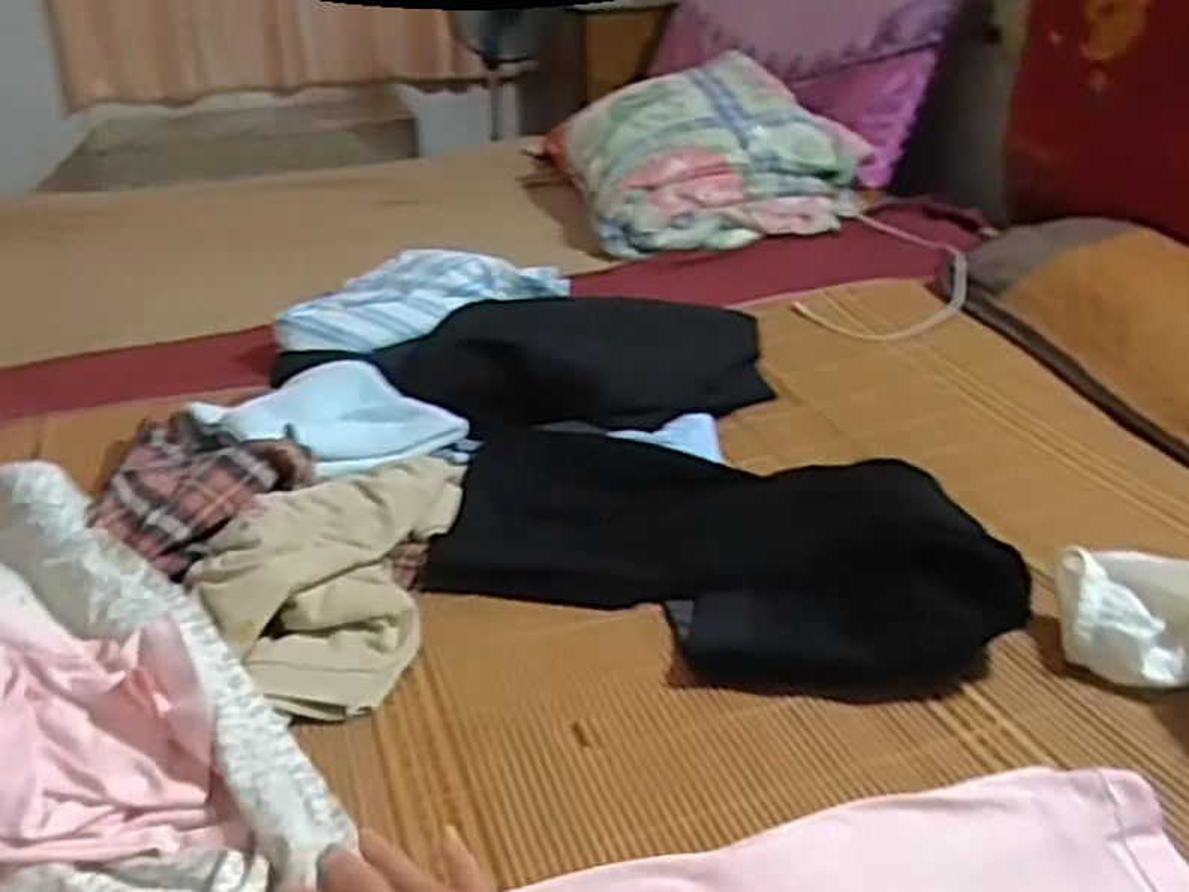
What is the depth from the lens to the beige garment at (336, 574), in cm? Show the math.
Opposite edges: (463, 466), (278, 710)
Physical size parallel to the image plane: about 24.1 cm
Size in pixels = sqrt((463 - 278)^2 + (710 - 466)^2) = 306 px
Focal length: about 1030 px
Distance = focal length * physical size / size in pixels = 1030 * 24.1 / 306 = 81.1 cm
